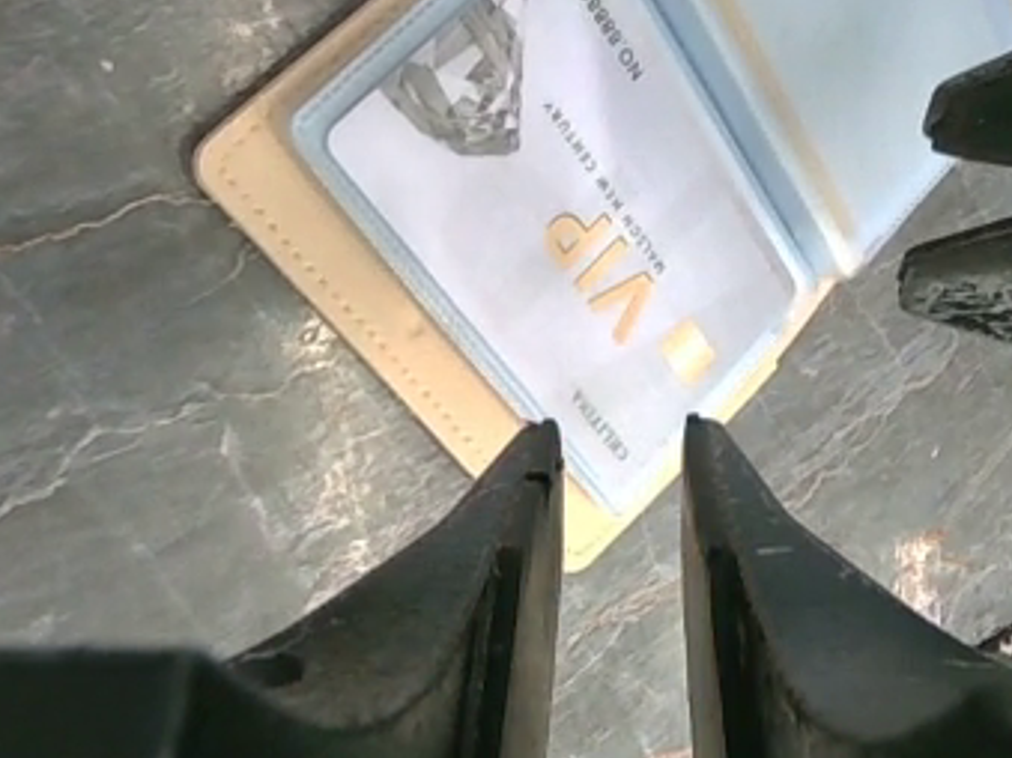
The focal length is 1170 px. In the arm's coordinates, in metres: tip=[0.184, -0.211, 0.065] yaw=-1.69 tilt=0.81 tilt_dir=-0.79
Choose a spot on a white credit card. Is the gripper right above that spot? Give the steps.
White credit card: at (544, 162)
Where the gripper would land: (441, 352)
Offset right in the picture ≈ 0.019 m
Offset up in the picture ≈ 0.030 m
Picture right, in the arm's axes = (cos(yaw), sin(yaw)) = (cos(-1.69), sin(-1.69)) = (-0.119, -0.993)
Picture up, in the arm's axes = (-sin(yaw), cos(yaw)) = (0.993, -0.119)
Move = offset right × picture right + offset up × picture up = 0.019 × (-0.119, -0.993) + 0.030 × (0.993, -0.119) = (0.028, -0.022) m
Goal = tip + move = (0.184, -0.211) + (0.028, -0.022) = (0.212, -0.233) m
Distance to move = √(0.028² + (-0.022)²) = 0.036 m
Lined up (within 0.02 m)? 0.036 ≥ 0.02, so no
